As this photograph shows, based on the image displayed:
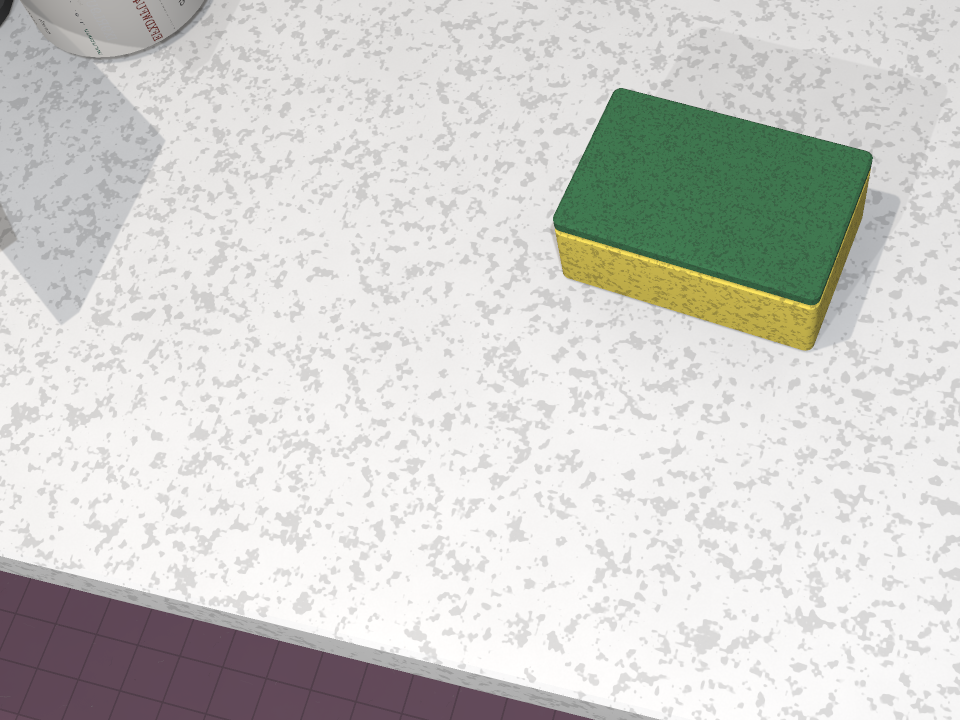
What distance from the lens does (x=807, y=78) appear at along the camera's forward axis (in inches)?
21.66

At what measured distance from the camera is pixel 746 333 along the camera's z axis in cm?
50.3

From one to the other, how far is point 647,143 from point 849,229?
0.08 m

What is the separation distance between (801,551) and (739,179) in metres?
0.13

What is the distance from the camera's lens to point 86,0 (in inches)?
22.51

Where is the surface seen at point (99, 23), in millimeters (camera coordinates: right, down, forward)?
(-162, -143, 584)

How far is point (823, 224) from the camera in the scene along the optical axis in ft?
1.55

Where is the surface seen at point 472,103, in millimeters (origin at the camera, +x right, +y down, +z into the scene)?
(-3, -106, 569)

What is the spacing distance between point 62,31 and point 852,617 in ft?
1.32

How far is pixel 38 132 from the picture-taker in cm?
59.8

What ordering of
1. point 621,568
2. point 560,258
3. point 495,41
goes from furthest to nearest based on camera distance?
point 495,41
point 560,258
point 621,568

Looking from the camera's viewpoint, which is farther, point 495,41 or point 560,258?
point 495,41

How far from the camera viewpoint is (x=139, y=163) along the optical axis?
0.58 meters

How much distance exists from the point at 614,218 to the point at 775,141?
64mm

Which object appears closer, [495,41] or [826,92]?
[826,92]

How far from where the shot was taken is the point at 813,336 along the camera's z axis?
1.593 feet

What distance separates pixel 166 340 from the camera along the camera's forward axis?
53.9 centimetres

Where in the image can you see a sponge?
(713, 216)
